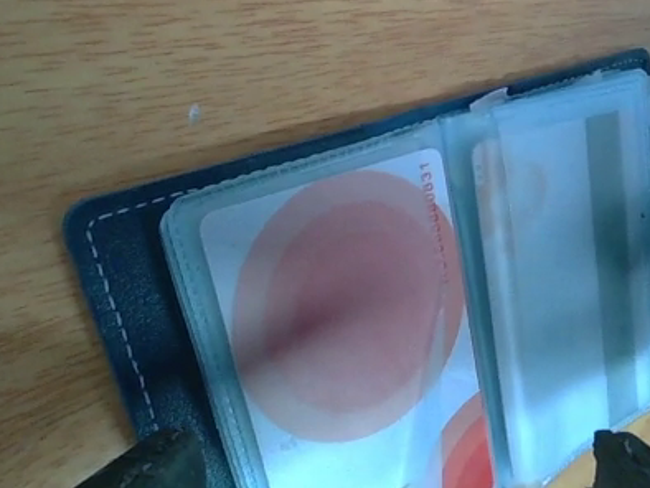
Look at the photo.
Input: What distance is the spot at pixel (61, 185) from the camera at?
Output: Approximately 10.7 cm.
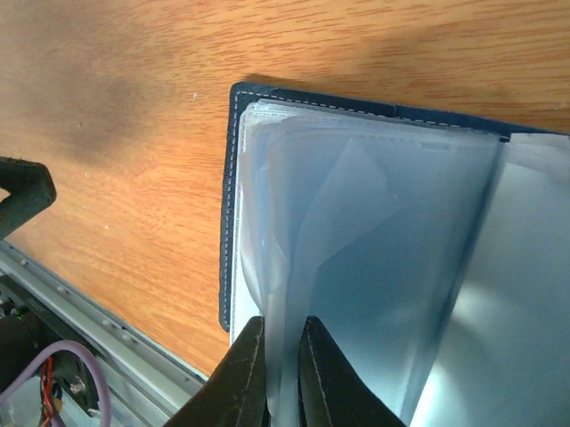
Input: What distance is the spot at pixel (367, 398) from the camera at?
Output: Approximately 5.6 cm.
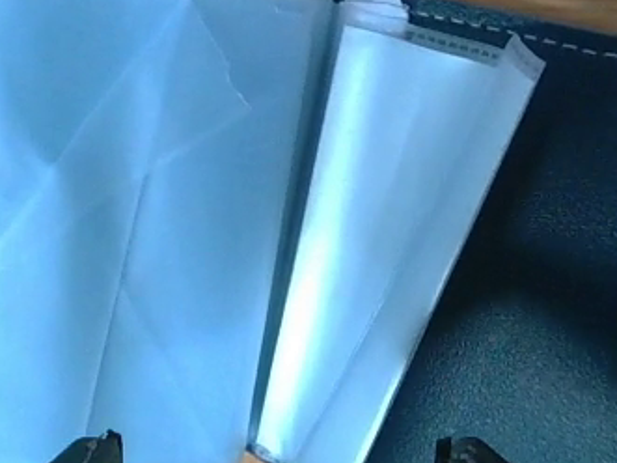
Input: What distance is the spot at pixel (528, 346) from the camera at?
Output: Approximately 12.2 cm.
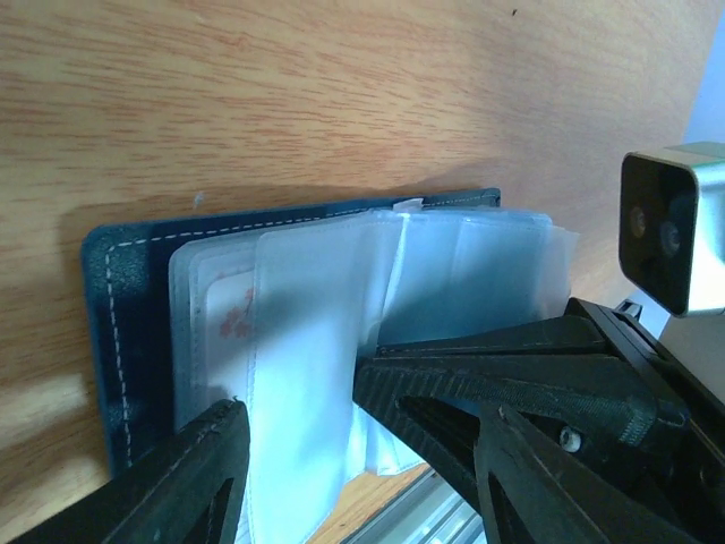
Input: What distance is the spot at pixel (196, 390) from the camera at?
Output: Approximately 9.1 cm.
